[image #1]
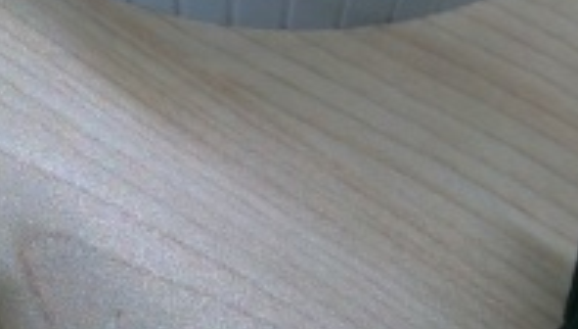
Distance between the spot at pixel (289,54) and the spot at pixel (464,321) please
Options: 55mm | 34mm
55mm

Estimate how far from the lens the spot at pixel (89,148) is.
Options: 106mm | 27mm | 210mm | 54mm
106mm

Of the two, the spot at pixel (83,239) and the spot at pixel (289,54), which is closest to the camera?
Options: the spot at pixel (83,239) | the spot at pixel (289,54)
the spot at pixel (83,239)

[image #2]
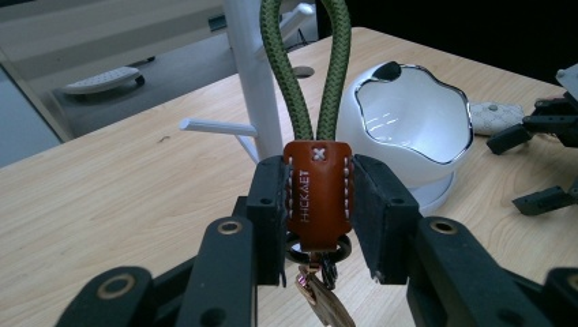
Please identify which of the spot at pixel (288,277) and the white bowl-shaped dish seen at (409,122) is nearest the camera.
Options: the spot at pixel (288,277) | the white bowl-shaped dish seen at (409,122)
the spot at pixel (288,277)

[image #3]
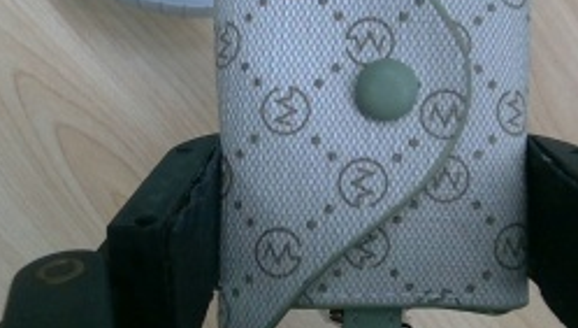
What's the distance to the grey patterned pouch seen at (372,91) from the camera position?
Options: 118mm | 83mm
83mm

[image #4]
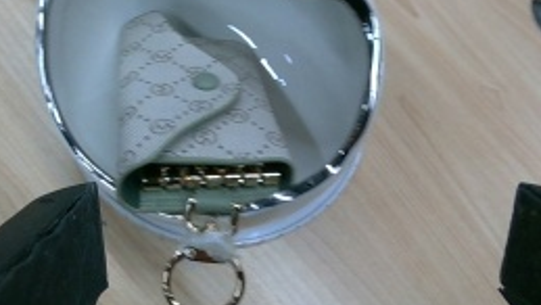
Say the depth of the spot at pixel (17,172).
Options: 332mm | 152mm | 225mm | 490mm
225mm

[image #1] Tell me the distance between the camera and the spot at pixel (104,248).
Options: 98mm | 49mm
98mm

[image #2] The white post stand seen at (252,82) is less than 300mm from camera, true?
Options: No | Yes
Yes

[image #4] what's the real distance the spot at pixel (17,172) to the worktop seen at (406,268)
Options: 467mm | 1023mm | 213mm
213mm

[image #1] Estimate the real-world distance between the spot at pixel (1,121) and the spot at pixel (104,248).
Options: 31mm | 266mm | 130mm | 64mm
31mm

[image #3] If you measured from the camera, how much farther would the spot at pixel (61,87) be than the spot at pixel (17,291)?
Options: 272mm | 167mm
167mm

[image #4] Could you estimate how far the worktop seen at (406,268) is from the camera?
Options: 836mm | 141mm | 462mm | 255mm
255mm

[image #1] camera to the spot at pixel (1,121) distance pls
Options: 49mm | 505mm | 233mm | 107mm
107mm

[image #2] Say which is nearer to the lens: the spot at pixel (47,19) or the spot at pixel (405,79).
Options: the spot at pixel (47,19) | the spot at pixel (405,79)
the spot at pixel (405,79)

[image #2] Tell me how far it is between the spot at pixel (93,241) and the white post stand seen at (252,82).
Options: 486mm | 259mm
259mm

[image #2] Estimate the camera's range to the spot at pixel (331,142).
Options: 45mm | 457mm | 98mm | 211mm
98mm

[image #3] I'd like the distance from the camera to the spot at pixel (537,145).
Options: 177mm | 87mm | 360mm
87mm

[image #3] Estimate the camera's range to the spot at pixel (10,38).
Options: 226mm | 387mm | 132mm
226mm

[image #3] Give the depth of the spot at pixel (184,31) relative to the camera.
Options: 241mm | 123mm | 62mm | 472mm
241mm

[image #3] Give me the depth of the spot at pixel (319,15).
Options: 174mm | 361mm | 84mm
84mm

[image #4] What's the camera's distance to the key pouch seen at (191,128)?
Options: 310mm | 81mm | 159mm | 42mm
159mm

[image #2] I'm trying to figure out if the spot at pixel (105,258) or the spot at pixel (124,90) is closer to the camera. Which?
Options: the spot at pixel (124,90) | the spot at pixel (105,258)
the spot at pixel (105,258)

